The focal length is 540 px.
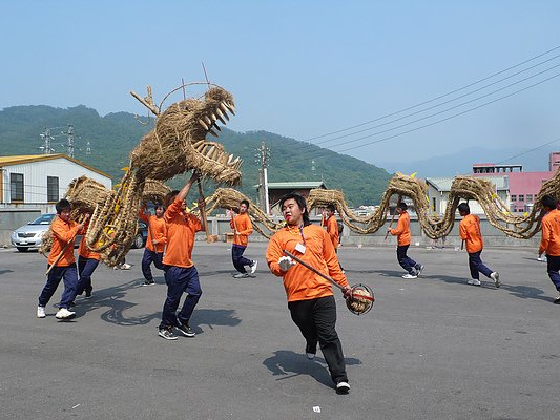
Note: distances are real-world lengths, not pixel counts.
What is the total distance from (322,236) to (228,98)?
2.41 metres

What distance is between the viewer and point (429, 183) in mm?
41762

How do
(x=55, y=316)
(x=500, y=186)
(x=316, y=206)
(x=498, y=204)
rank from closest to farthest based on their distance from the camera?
(x=55, y=316) → (x=498, y=204) → (x=316, y=206) → (x=500, y=186)

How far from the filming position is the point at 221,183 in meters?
6.53

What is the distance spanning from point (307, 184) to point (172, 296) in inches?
1554

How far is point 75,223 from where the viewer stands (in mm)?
8442

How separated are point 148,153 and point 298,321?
301 cm

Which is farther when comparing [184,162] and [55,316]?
[55,316]

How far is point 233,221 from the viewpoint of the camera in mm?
12889

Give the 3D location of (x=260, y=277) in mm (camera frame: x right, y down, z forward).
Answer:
(-478, 1619, 12843)

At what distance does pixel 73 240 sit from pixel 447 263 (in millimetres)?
11100

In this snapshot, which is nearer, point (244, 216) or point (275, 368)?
point (275, 368)

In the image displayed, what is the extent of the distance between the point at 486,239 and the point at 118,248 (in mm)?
18529

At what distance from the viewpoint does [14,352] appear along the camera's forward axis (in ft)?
21.3

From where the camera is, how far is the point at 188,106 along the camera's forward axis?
21.9 feet

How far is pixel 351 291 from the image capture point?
207 inches

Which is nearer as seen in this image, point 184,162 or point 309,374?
point 309,374

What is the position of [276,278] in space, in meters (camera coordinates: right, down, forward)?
(-0.07, 1.62, 12.64)

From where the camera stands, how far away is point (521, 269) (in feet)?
46.1

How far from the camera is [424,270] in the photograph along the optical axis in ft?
46.1

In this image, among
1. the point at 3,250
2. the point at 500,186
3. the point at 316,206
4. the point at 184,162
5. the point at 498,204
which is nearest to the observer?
the point at 184,162

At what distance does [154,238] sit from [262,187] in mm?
28131

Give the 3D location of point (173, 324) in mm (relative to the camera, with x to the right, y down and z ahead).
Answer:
(-1402, 1519, 7096)
